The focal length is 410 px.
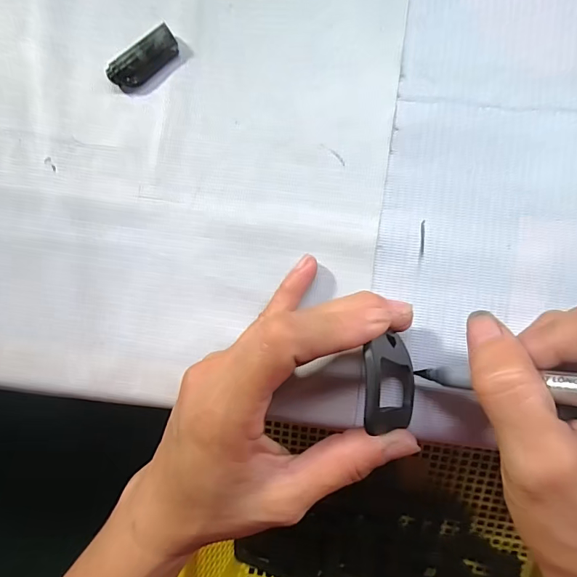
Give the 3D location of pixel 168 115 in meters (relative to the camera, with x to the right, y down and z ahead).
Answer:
(-0.063, -0.091, 0.216)

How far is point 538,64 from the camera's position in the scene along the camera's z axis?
19.7 centimetres

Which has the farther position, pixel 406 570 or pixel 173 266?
pixel 406 570

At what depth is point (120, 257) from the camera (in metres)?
0.211

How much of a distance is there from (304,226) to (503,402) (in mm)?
118

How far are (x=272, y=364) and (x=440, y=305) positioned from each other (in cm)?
10.2

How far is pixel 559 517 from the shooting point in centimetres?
13.1

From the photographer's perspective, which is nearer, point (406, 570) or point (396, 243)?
point (396, 243)

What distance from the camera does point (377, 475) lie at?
0.359m

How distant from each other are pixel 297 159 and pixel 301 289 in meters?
0.067

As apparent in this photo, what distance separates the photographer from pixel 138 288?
21.1 cm

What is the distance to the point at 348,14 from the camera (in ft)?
0.686

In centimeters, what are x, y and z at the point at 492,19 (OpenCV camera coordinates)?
(9.9, -13.1, 20.0)

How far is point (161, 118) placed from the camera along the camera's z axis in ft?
0.708

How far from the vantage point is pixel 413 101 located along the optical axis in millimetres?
203

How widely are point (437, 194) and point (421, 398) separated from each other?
0.099 m

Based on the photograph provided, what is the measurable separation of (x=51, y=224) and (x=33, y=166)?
0.034m

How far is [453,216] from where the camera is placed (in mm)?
198

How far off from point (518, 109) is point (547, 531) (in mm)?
179

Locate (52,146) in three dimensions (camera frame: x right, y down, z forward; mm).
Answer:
(-126, -76, 220)
